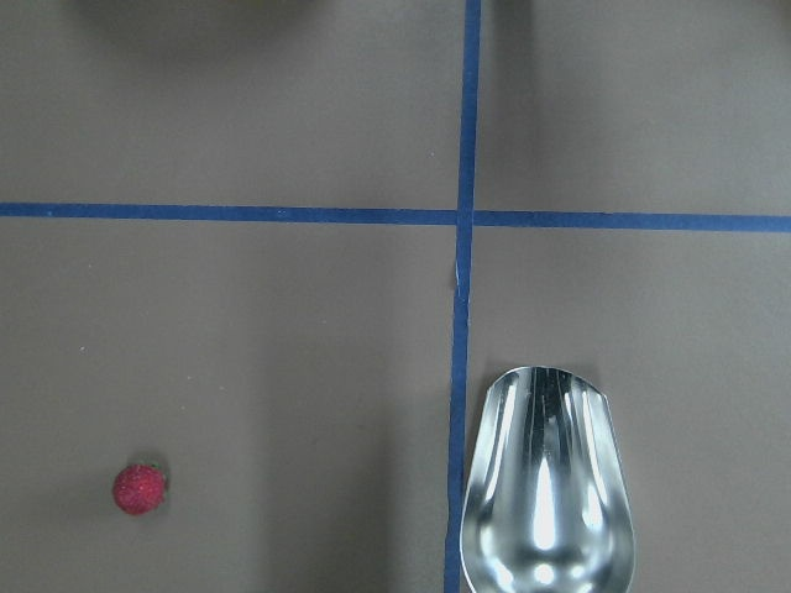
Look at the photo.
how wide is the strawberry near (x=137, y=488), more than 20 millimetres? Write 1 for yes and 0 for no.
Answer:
1
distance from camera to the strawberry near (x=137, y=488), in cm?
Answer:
around 36 centimetres
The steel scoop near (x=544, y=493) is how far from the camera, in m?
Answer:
around 0.34 metres
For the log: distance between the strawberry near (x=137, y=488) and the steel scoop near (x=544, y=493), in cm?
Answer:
around 25 centimetres
